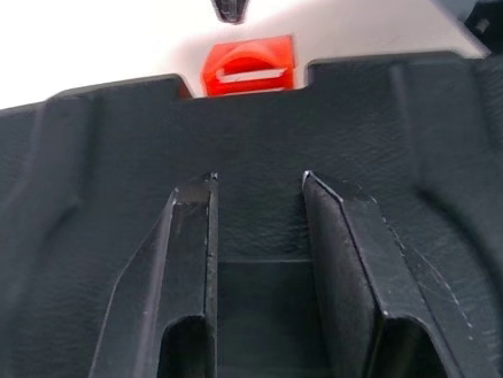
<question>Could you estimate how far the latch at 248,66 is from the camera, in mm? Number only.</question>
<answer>130</answer>
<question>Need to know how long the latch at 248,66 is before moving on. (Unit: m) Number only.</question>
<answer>0.028</answer>
